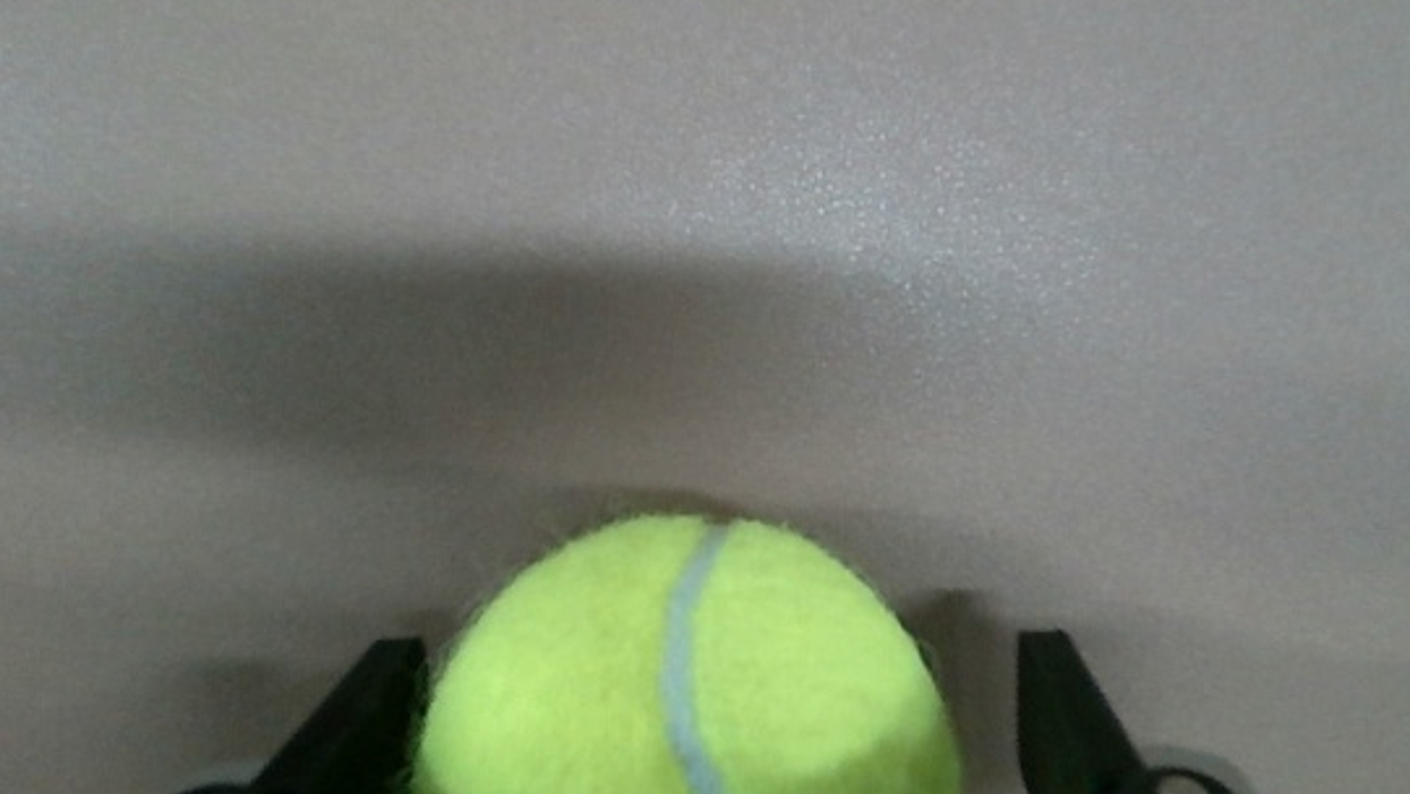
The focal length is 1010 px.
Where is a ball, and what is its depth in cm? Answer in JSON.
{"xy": [690, 724], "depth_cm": 10.5}
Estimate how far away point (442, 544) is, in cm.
15.0
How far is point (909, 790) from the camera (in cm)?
11.3
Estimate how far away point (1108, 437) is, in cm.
15.8
